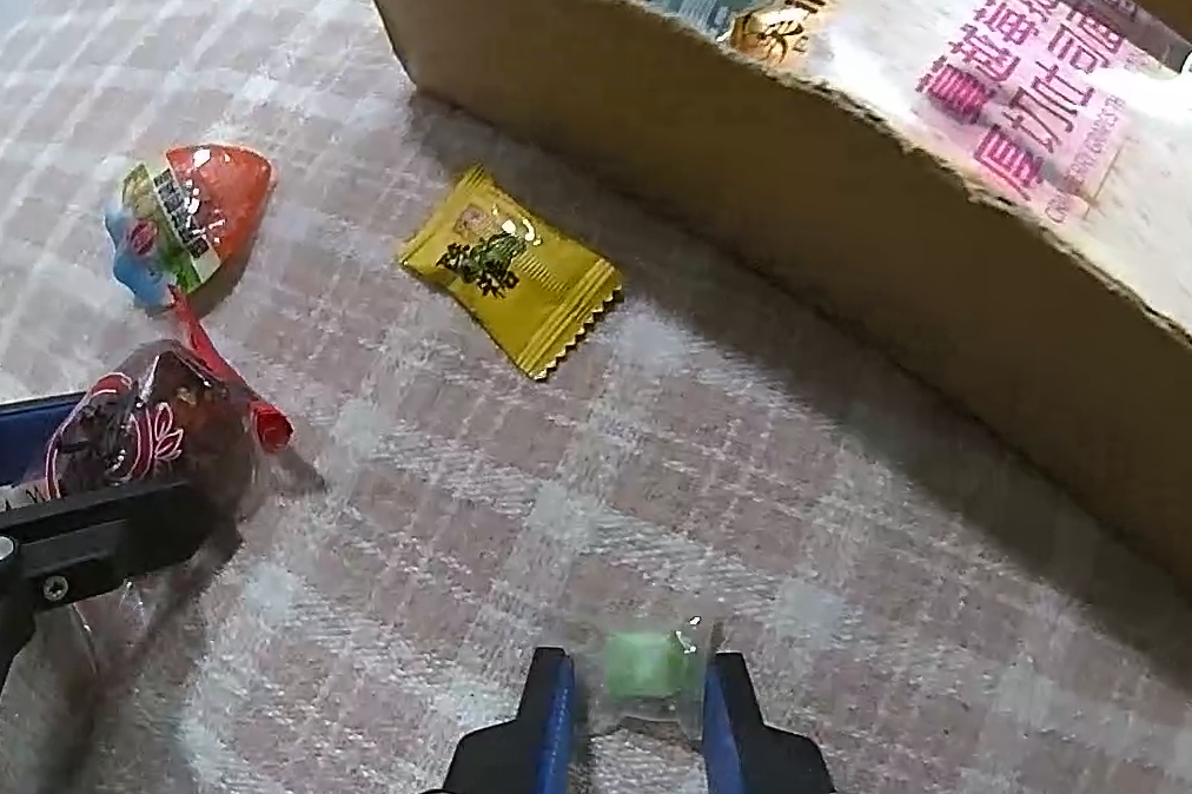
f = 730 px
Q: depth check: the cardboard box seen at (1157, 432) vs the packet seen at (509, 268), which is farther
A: the packet
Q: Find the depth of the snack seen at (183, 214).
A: 146 mm
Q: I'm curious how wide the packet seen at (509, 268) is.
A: 24 mm
